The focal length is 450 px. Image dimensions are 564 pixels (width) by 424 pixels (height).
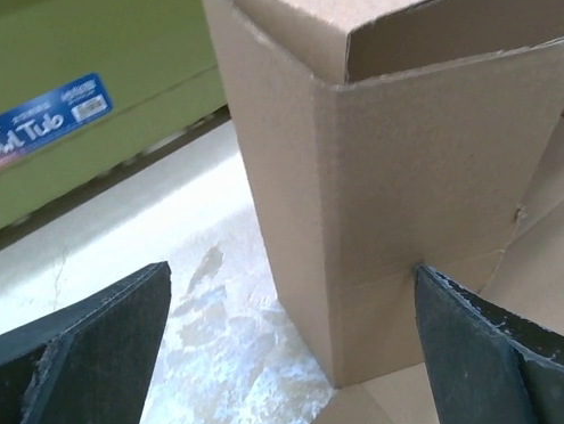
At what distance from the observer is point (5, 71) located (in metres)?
0.224

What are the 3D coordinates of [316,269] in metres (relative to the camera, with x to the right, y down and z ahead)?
(0.012, 0.019, 0.148)

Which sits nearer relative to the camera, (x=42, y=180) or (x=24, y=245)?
(x=42, y=180)

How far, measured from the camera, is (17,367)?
0.075 m

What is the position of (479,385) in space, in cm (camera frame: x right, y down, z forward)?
(4.1, 3.6, 9.0)

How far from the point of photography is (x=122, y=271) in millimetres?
280

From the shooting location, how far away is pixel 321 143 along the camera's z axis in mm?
100

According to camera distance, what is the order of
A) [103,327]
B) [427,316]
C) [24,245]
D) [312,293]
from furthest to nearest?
[24,245], [312,293], [427,316], [103,327]

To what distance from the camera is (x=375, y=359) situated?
0.202 metres

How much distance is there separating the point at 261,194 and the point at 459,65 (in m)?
0.098

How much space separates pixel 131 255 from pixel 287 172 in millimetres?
187

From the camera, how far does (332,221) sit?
120 mm

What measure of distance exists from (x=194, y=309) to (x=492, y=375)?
0.198 meters

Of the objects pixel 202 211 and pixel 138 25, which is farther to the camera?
pixel 202 211

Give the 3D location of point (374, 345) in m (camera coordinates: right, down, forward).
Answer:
(0.040, 0.058, 0.190)

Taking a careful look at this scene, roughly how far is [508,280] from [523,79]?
18.1cm

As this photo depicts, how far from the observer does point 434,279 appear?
12.6 centimetres

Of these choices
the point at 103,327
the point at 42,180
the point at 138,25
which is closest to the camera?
the point at 103,327

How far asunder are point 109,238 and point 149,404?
0.114 m

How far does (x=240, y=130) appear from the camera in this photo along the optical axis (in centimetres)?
15.6

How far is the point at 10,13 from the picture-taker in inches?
8.25

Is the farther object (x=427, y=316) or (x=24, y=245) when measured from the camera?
(x=24, y=245)

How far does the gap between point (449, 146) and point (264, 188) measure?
0.076 m
